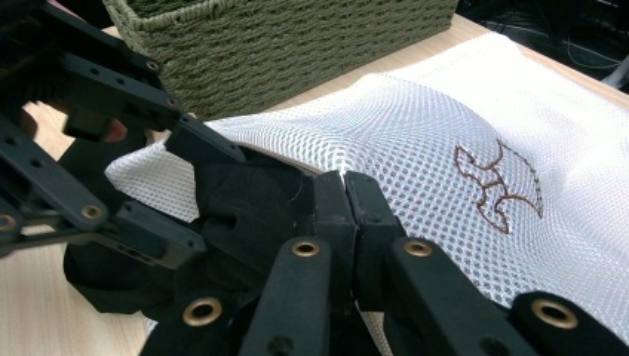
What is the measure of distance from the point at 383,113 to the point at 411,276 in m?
0.162

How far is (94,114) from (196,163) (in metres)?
0.053

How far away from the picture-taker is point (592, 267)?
218 mm

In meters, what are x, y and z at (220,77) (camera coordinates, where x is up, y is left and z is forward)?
(0.087, 0.082, 0.282)

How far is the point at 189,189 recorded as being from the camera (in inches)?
8.00

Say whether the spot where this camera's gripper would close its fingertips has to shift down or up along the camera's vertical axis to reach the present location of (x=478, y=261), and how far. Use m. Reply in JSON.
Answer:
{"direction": "down", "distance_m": 0.033}

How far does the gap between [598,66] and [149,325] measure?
170.0cm

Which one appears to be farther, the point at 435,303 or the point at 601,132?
the point at 601,132

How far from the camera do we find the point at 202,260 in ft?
0.501

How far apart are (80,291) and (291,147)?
0.177 m

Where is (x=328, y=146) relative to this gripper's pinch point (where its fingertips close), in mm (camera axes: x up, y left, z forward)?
(22, 1, 49)

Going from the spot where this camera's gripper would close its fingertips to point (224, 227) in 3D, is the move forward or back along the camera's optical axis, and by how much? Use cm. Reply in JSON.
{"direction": "forward", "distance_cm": 4.8}

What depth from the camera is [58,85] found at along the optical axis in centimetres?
13.3

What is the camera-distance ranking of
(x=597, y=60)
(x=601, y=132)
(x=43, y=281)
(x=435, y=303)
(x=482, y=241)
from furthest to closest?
(x=597, y=60), (x=601, y=132), (x=43, y=281), (x=482, y=241), (x=435, y=303)

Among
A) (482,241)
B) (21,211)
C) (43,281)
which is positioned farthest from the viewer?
(43,281)

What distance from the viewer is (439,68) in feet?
1.210

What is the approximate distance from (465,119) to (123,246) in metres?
0.210

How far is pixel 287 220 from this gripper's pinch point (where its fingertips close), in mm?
53

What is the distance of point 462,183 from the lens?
0.182 metres

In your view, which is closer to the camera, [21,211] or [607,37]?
[21,211]

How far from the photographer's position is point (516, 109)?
328 mm

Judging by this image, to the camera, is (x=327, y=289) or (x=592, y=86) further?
(x=592, y=86)

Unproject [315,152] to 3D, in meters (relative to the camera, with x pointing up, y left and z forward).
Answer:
(0.013, -0.001, 0.162)

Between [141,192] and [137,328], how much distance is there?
93mm

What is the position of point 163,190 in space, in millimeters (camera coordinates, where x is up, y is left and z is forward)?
(-8, 94, 201)

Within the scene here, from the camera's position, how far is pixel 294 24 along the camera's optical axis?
289mm

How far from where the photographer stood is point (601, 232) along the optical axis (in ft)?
0.800
